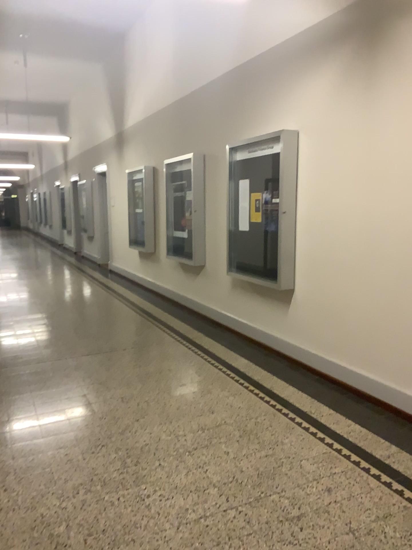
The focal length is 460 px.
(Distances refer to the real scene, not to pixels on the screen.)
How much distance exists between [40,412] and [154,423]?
880 millimetres

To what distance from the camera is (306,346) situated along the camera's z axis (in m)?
4.31

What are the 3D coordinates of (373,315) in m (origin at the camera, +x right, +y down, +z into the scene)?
(1.30, 0.36, 3.54)

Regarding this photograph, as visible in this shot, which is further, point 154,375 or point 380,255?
point 154,375

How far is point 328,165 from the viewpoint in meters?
3.88

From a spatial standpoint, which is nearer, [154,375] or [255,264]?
[154,375]

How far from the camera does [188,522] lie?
87.8 inches

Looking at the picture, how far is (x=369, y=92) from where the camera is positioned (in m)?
3.40

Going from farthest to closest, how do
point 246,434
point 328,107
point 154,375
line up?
point 154,375, point 328,107, point 246,434

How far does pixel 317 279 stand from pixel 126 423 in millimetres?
2063

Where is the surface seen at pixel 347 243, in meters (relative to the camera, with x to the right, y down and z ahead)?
(1.16, -0.21, 3.74)

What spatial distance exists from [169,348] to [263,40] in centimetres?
328

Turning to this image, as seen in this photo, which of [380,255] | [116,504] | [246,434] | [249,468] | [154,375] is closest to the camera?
[116,504]

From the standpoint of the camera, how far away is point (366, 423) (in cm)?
316

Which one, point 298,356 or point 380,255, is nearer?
point 380,255

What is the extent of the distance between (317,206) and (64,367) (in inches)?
109

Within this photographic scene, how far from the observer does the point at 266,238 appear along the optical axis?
184 inches

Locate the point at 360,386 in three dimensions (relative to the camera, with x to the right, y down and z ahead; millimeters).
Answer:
(1244, 942, 3670)

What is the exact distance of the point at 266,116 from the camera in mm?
4609

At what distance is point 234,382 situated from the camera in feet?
13.0

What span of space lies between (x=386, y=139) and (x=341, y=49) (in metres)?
0.92

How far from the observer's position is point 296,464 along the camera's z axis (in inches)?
106

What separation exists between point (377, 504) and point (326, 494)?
10.1 inches
